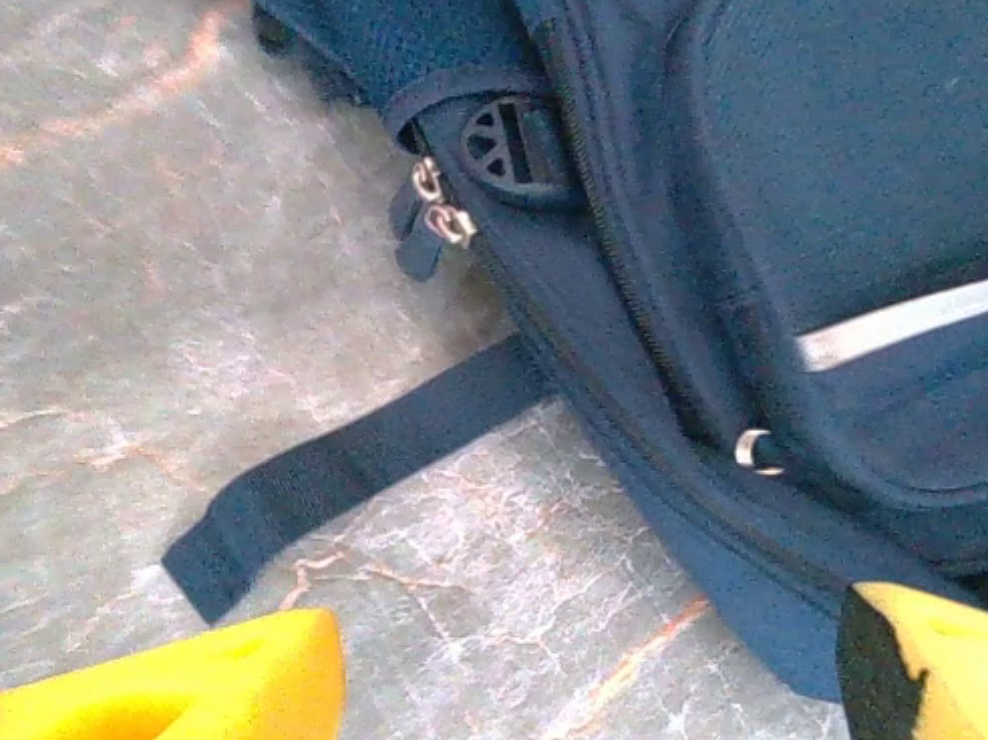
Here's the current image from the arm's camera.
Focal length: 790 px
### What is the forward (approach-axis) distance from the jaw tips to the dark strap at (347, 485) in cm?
About 13.4 centimeters

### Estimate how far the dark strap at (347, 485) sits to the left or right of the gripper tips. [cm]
7.6 centimeters to the left

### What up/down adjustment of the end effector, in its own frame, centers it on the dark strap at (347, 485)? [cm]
7.9 centimeters down

